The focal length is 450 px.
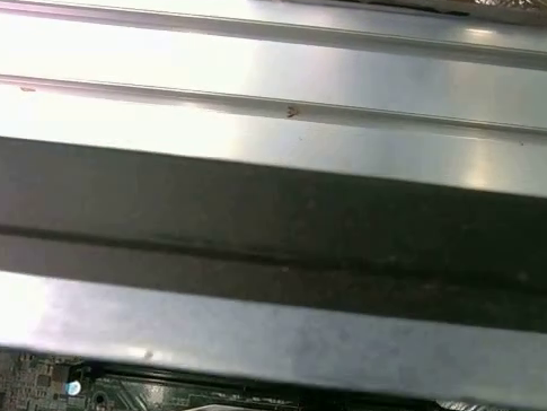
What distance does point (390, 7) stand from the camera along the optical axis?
0.754 ft

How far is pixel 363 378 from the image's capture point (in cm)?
17.0

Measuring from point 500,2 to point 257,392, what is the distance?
215 millimetres

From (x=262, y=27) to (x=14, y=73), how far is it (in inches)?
4.96

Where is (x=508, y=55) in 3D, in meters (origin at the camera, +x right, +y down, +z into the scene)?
(0.118, -0.075, 0.224)

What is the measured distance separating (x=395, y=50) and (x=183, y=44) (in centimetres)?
10.7

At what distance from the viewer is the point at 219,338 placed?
0.176 metres

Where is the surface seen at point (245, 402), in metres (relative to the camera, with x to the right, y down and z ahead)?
(-0.012, 0.080, 0.177)

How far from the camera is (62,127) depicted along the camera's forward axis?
0.743ft

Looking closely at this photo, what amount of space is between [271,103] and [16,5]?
14.0cm

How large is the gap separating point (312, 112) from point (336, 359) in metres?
0.121

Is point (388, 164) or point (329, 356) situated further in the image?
point (388, 164)

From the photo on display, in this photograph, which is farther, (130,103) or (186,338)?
(130,103)

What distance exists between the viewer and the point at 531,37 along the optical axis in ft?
0.734

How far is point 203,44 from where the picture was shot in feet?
0.759

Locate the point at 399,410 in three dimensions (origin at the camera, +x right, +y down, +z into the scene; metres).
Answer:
(0.052, 0.084, 0.175)

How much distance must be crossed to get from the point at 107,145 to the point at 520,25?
214 mm

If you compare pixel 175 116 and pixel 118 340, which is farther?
pixel 175 116

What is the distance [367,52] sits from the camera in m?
0.227

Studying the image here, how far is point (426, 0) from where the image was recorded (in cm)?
22.2

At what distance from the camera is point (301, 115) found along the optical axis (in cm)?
22.9
